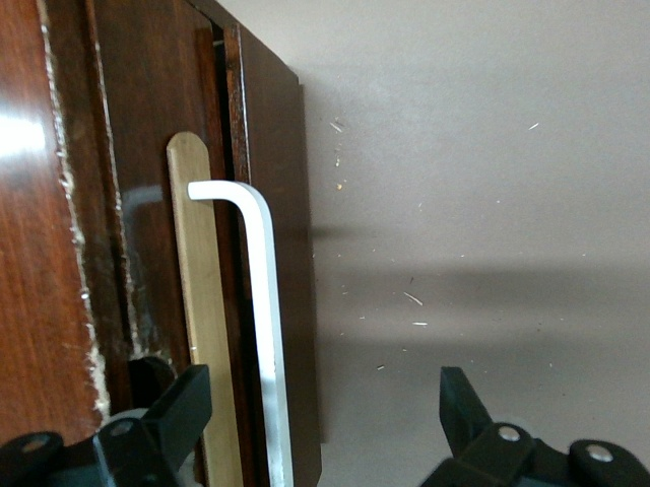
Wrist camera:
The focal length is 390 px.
distance camera to the surface at (x=134, y=138) (meters): 0.14
distance camera to the surface at (x=326, y=473) (meters): 0.35
distance camera to the surface at (x=53, y=236) (meters): 0.12
distance camera to the surface at (x=513, y=169) (meters): 0.28
distance camera to the surface at (x=149, y=442) (meters): 0.10
distance camera to the surface at (x=571, y=67) (meters): 0.26
